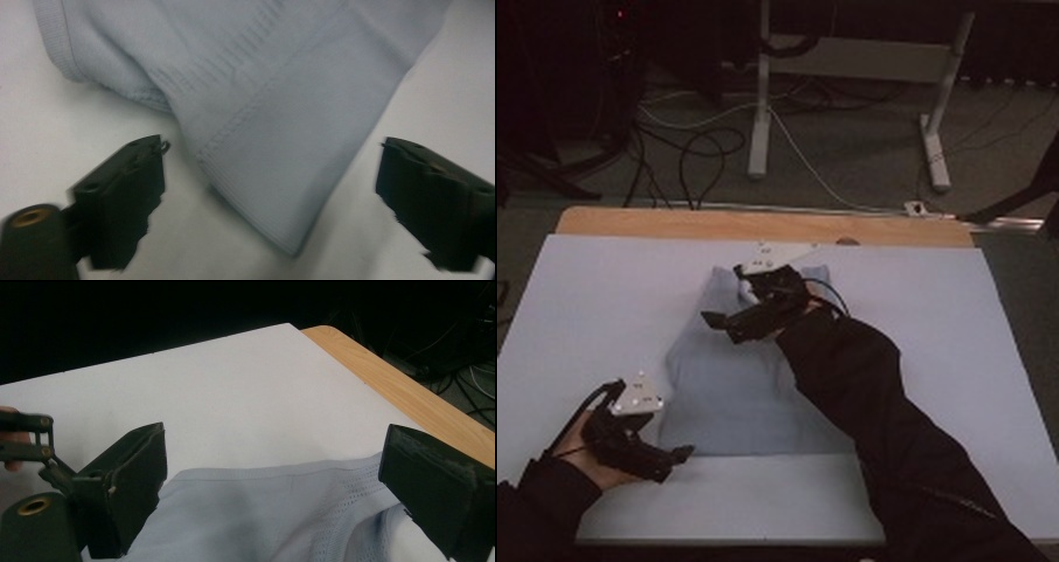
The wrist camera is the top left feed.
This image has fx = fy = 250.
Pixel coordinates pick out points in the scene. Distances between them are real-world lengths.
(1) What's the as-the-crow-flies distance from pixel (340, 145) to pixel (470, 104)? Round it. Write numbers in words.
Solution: Nine centimetres
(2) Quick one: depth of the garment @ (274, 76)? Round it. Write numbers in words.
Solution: Fourteen centimetres
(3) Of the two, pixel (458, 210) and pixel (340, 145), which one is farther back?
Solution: Pixel (340, 145)
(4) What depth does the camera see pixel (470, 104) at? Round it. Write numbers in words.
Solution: Fifteen centimetres
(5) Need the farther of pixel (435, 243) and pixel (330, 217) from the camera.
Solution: Pixel (330, 217)
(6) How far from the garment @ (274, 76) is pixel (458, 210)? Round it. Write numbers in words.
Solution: Ten centimetres
